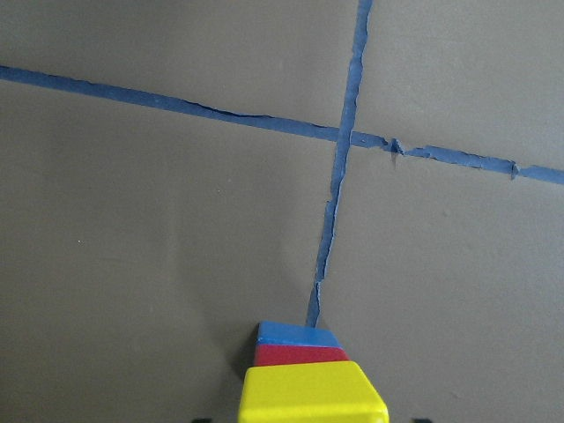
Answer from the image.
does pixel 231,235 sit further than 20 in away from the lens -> No.
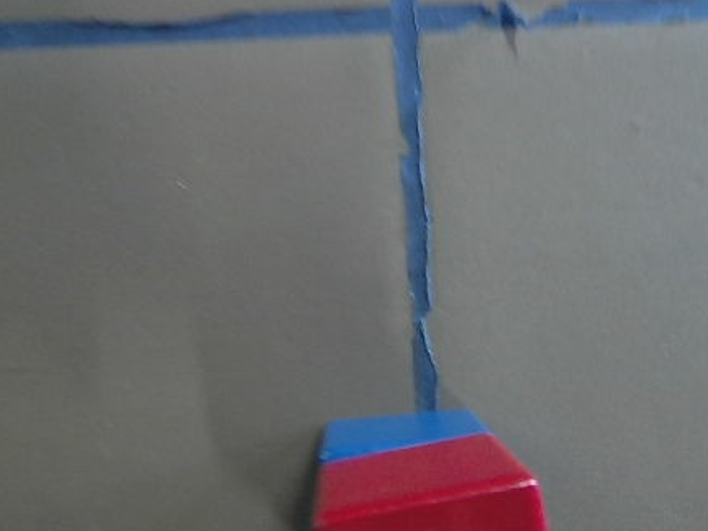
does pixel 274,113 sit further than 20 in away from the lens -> No.
